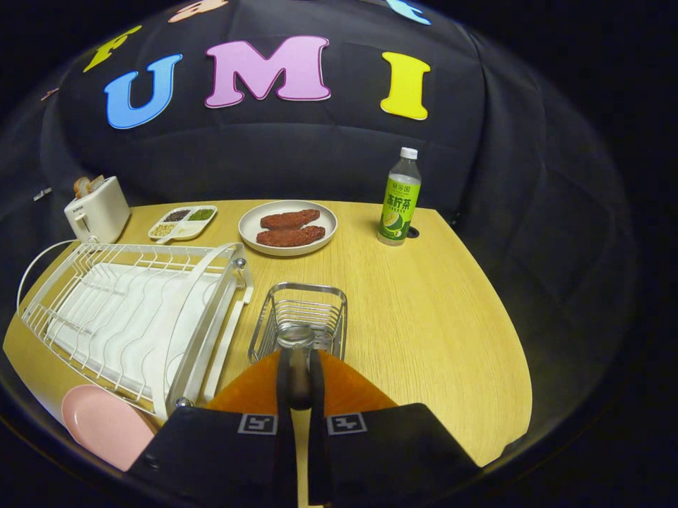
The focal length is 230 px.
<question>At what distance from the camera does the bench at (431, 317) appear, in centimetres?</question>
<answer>30.2 centimetres</answer>
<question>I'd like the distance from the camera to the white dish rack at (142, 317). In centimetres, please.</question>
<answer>22.7 centimetres</answer>
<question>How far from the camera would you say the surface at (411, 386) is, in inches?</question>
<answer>8.4 inches</answer>
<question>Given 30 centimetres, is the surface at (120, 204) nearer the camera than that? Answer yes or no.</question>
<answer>No</answer>
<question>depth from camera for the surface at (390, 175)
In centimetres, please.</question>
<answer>38.9 centimetres</answer>
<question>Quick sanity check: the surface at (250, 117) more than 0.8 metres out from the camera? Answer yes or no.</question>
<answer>No</answer>
